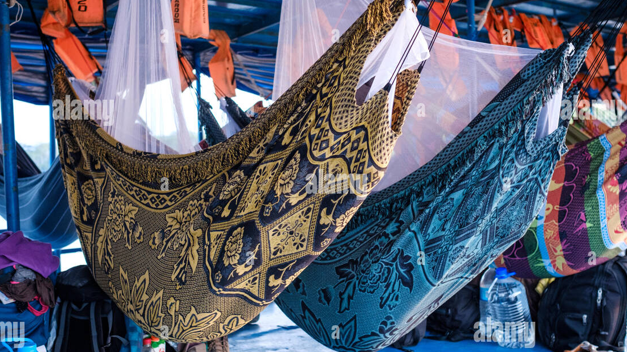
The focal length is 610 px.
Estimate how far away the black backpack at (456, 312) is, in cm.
309.2
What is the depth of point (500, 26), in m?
4.574
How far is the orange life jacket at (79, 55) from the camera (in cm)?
365.4
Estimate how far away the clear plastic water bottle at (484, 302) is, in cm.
309.6
